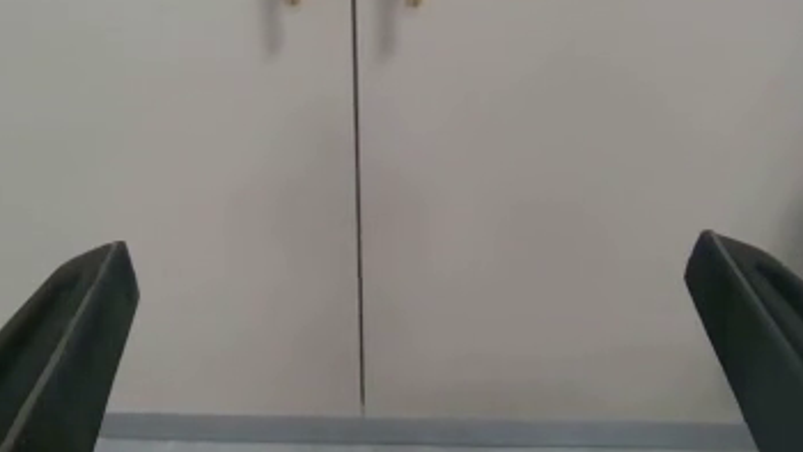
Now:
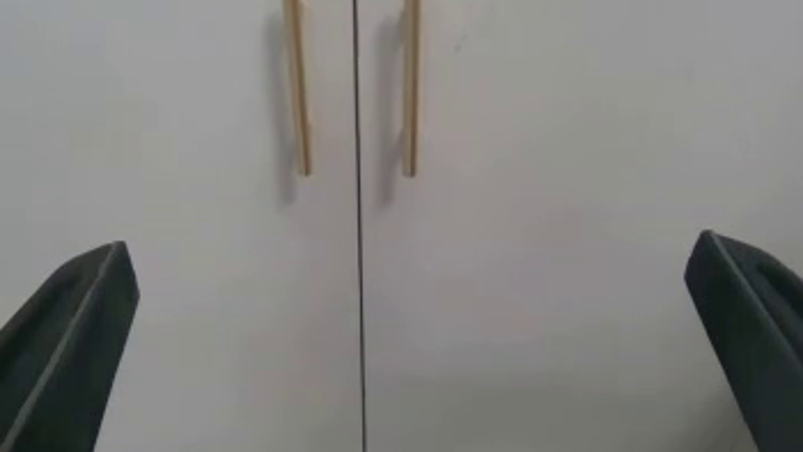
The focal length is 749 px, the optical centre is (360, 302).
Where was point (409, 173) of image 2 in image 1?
[412, 6]
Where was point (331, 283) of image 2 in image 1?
[324, 158]
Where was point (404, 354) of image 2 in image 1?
[407, 248]
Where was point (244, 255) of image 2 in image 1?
[225, 123]
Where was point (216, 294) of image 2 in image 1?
[194, 174]
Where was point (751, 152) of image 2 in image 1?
out of view
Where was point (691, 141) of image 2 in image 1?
out of view
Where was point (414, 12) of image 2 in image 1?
out of view
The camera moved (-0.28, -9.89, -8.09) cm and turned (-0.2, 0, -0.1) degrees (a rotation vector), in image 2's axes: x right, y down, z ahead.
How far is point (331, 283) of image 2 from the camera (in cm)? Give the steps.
Same point in image 1: (324, 158)
Lens distortion: small
Corrected for the turn = (324, 158) rotated by (0.2, 0, 0.1) degrees = (324, 155)
Disparity in y = 155 - 283 = -128 px
Pixels from centre = 155 - 302 = -147 px
Depth = (focal length * move down - pixels from centre * move ahead) / disparity = (749 * (-9.89) - (-147) * (-8.09)) / (-128) = (-7407.61 - 1189.23) / (-128) = -8596.84 / (-128) = 67.2 cm
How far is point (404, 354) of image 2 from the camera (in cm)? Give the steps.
Same point in image 1: (407, 248)
Lens distortion: small
Corrected for the turn = (407, 248) rotated by (0.2, 0, 0.1) degrees = (407, 245)
Disparity in y = 245 - 354 = -109 px
Pixels from centre = 245 - 302 = -57 px
Depth = (focal length * move down - pixels from centre * move ahead) / disparity = (749 * (-9.89) - (-57) * (-8.09)) / (-109) = (-7407.61 - 461.13) / (-109) = -7868.74 / (-109) = 72.2 cm
